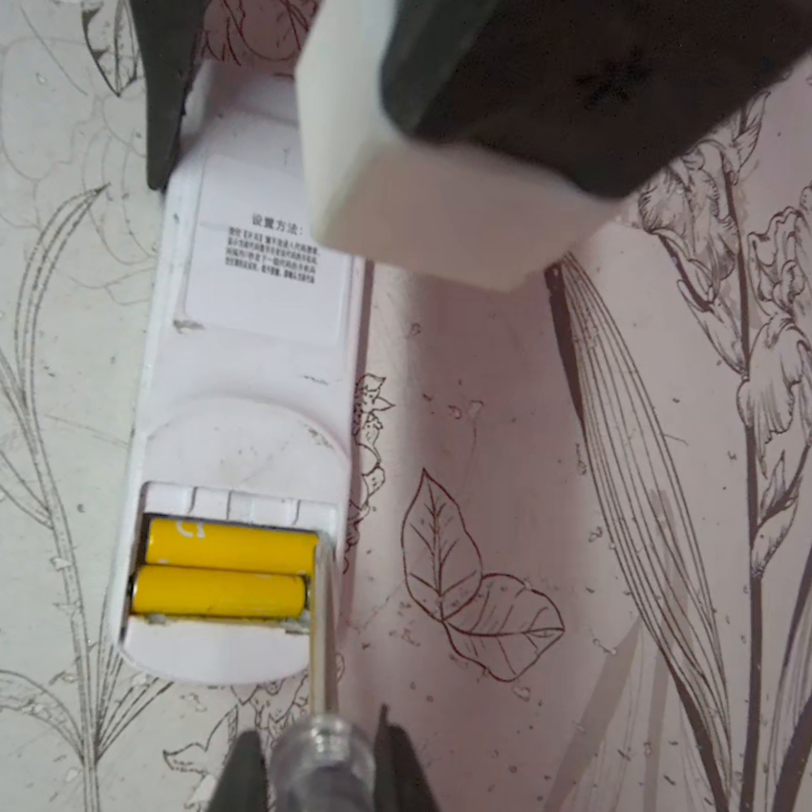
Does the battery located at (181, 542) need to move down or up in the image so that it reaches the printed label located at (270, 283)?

up

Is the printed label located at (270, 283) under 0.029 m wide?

No

